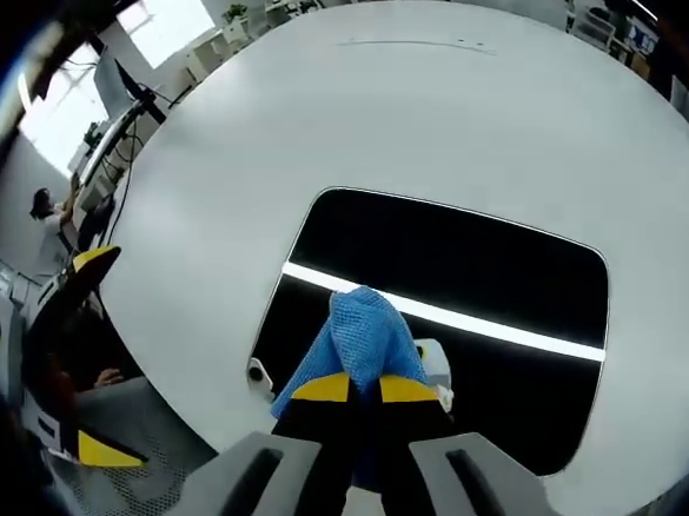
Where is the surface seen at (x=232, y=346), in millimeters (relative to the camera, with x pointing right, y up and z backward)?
(-86, -67, -167)

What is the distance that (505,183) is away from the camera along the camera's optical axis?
0.162 m

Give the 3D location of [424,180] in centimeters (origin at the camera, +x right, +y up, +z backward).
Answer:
(6.3, 6.1, -18.1)

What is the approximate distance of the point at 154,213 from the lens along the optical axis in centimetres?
27.4

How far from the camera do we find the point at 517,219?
0.486 feet

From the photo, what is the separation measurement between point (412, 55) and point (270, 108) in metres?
0.242

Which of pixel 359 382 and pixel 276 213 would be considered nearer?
pixel 359 382

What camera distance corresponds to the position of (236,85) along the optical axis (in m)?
0.397

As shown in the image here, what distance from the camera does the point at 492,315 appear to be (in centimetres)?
12.4

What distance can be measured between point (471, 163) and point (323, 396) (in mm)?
199

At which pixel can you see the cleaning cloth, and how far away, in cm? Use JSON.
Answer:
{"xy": [363, 339], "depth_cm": 10.1}

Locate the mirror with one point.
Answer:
[478,273]

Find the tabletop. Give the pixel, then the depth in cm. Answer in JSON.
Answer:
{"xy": [408, 132], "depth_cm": 20.9}

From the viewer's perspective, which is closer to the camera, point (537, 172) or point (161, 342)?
point (537, 172)

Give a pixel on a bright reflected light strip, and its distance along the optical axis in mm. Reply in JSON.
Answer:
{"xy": [478, 324], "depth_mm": 125}

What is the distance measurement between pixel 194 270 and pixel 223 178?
11.2 centimetres

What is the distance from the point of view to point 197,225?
0.231 metres

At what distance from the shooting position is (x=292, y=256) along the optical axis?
177 millimetres

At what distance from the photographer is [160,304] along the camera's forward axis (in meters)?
0.205

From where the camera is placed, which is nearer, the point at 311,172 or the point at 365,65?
the point at 311,172

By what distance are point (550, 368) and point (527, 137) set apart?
8.33 inches
